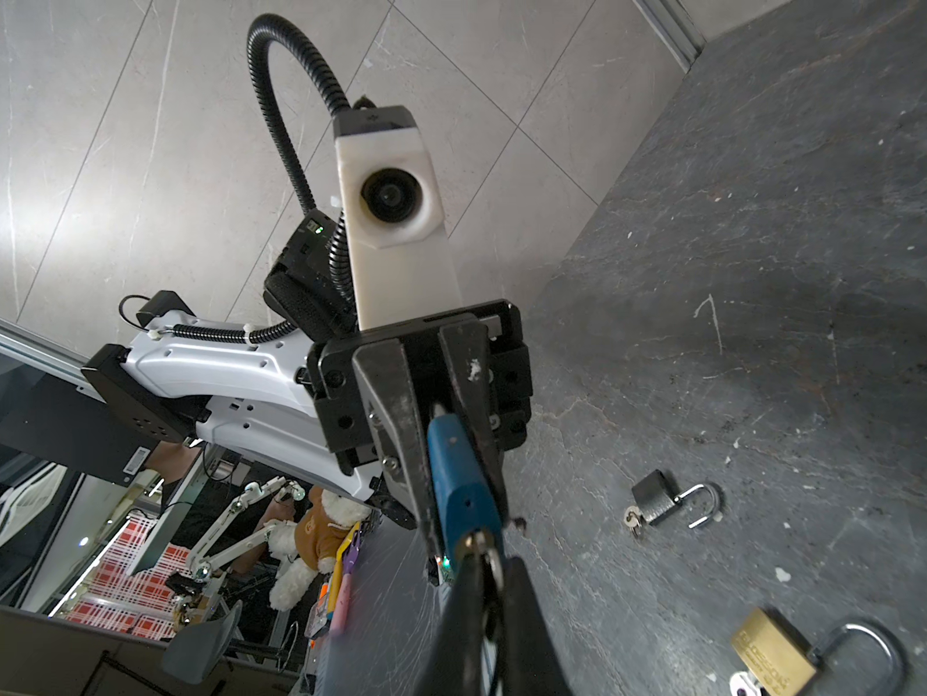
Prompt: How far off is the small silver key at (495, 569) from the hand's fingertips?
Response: 1.1 cm.

